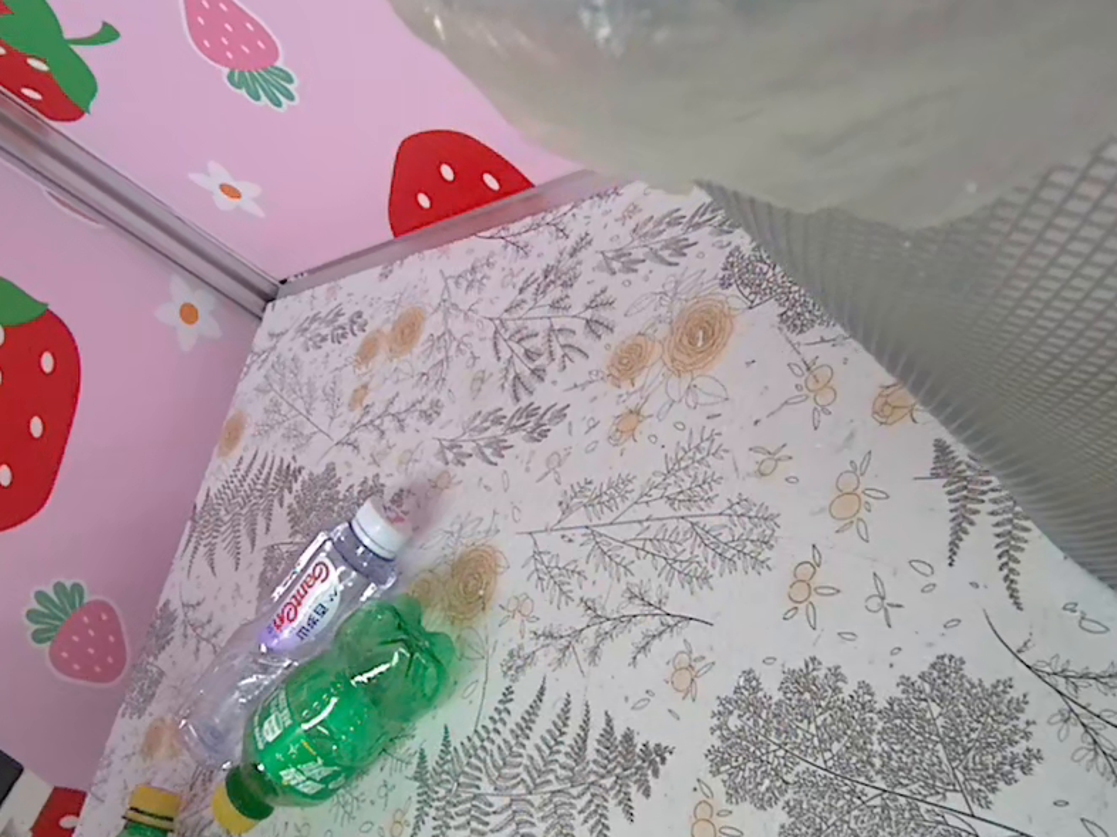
**The green bottle near 371,685: how wide?**
2.3 inches.

**How far off is the green bottle near 371,685 from whoever took this picture?**
18.6 inches.

**distance camera the white cap**
21.2 inches.

